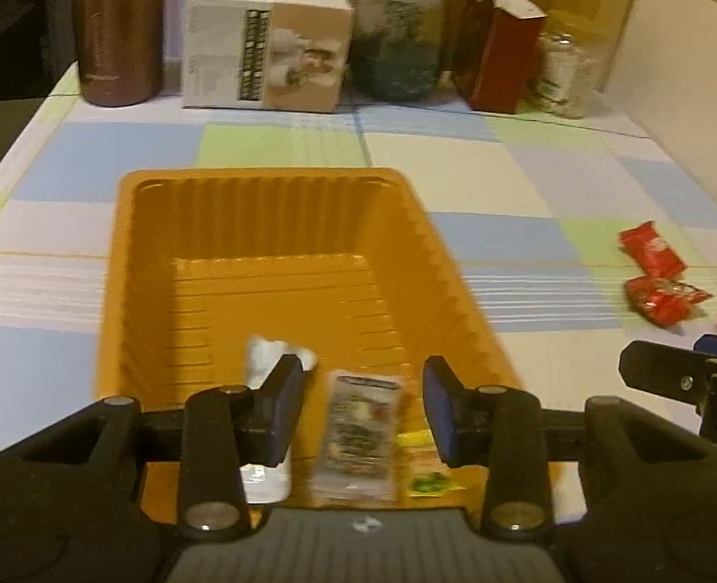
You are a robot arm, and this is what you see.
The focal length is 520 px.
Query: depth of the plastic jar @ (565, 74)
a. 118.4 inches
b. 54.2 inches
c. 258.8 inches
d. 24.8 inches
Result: d
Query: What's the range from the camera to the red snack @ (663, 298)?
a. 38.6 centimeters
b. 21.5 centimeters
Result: a
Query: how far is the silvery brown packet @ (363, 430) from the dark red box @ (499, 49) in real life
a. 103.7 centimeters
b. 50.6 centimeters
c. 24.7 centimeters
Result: b
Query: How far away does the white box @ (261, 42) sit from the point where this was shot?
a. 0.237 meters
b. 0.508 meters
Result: b
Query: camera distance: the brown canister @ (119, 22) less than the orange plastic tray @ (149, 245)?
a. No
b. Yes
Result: a
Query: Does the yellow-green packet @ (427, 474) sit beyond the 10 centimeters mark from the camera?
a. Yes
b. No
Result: a
